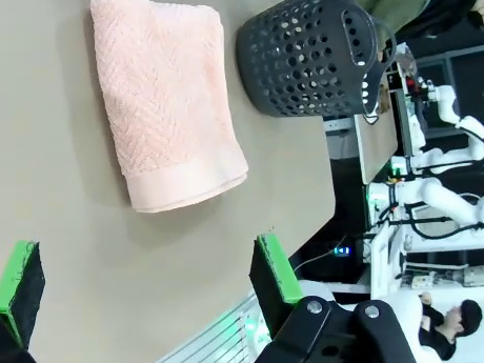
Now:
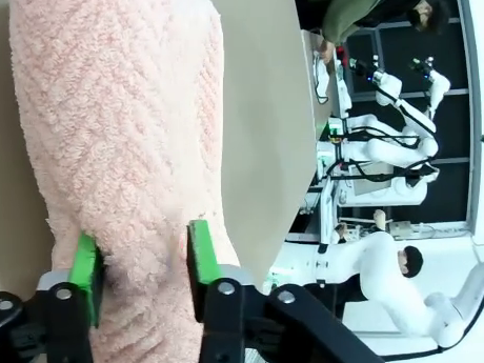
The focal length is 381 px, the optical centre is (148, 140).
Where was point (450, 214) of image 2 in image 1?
out of view
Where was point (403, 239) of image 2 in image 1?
[477, 285]
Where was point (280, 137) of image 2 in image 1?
hidden
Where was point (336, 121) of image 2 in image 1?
[399, 160]
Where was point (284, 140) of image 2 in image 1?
[246, 182]
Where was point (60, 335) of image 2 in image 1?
on the gripper
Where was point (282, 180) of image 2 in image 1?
[236, 230]
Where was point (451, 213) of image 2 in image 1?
out of view
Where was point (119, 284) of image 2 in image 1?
out of view
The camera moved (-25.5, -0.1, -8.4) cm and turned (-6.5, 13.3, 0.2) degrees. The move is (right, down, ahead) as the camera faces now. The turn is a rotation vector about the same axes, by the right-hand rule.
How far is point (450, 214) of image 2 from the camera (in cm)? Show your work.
Same point in image 1: out of view, so can't triangulate
Depth ≈ 388.5 cm
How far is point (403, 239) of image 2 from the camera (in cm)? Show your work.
Same point in image 1: (477, 285)
Lens distortion: too large to triangulate
Depth ≈ 422.7 cm
